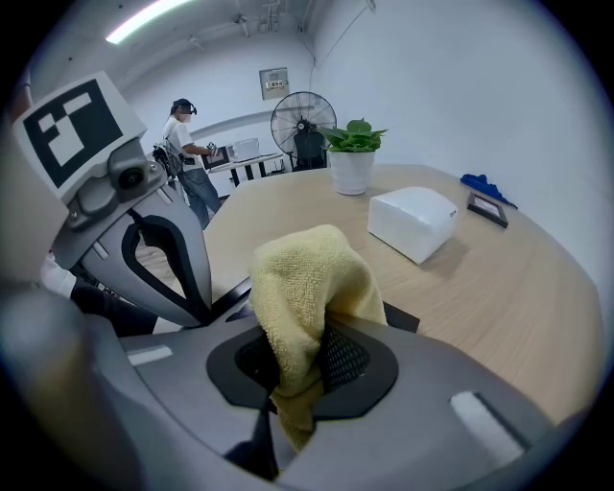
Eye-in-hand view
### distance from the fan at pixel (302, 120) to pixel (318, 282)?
82.4 inches

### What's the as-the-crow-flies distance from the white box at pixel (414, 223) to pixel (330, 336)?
5.3 inches

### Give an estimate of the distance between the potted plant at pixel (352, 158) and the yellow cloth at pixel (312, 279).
10.9 inches

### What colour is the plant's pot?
White

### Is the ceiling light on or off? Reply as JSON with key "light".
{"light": "on"}

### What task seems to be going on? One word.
Wiping

